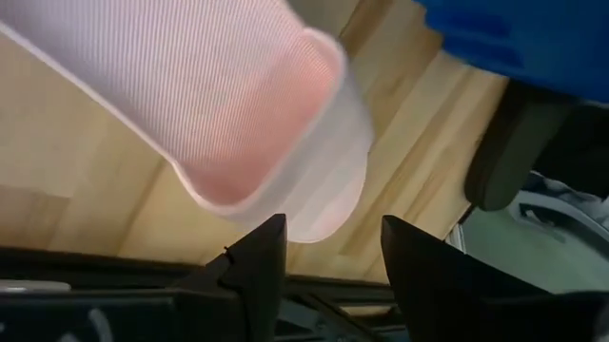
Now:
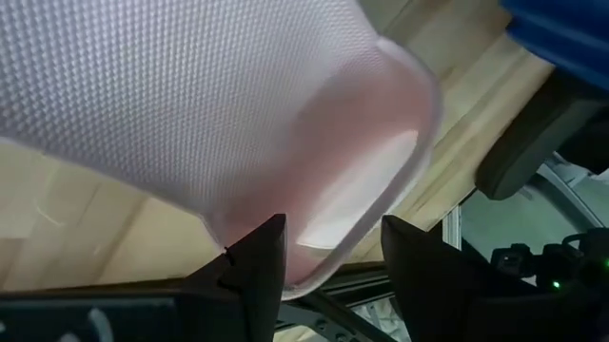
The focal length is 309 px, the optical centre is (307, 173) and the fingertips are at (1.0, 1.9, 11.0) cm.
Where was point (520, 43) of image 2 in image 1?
[454, 56]
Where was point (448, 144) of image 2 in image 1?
[422, 151]
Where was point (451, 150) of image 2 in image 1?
[427, 159]
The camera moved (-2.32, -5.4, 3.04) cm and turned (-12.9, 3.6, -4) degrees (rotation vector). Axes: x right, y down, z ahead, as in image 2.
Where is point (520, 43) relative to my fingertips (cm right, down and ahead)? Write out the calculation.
Same point in image 1: (454, 56)
Lens distortion: small
With the camera's turn undone = (454, 56) rotated by (12.9, -3.6, 4) degrees = (457, -16)
Shift in x = 457 − 520 = -63 px
Pixels from centre = 457 − 307 = 150 px
Depth = (focal length × move right − pixels from centre × move ahead) ÷ shift = (309 × (-2.32) − 150 × 3.04) ÷ (-63) = (-716.88 − 456) ÷ (-63) = -1172.88 ÷ (-63) = 18.6 cm
Right of the camera ≈ 13.0 cm
Down from the camera ≈ -8.0 cm
Offset = (right, down, depth) − fingertips = (13.0, -8.0, 18.6) − (1.0, 1.9, 11.0) = (12.0, -9.9, 7.6) cm
Would the fingertips close on that exact spot? no
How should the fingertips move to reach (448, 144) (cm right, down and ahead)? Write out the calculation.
Same point in image 1: (422, 151)
Lens distortion: small
With the camera's turn undone = (422, 151) rotated by (12.9, -3.6, 4) degrees = (408, 88)
Shift in y = 88 − 144 = -56 px
Pixels from centre = 88 − 173 = -85 px
Depth = (focal length × move down − pixels from centre × move ahead) ÷ shift = (309 × (-5.4) − (-85) × 3.04) ÷ (-56) = (-1668.6 − (-258.4)) ÷ (-56) = -1410.2 ÷ (-56) = 25.2 cm
Right of the camera = (x − centre x) × depth ÷ focal length = (448 − 307) × 25.2 ÷ 309 = 11.5 cm
Down from the camera = (y − centre y) × depth ÷ focal length = (144 − 173) × 25.2 ÷ 309 = -2.4 cm
Offset = (right, down, depth) − fingertips = (11.5, -2.4, 25.2) − (1.0, 1.9, 11.0) = (10.5, -4.3, 14.2) cm
Would the fingertips close on that exact spot? no
